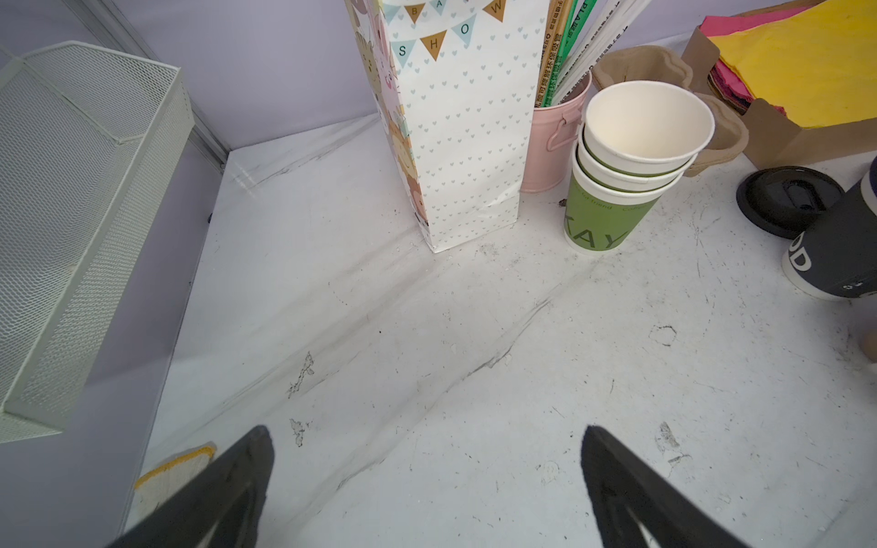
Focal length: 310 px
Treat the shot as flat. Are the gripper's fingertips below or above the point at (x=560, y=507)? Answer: above
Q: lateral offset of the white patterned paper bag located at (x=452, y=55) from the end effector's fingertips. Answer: right by 1.9 cm
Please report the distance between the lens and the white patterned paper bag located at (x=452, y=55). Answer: roughly 21.4 cm
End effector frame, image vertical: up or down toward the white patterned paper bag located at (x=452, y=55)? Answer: up
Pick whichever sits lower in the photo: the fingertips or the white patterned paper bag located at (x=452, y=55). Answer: the fingertips
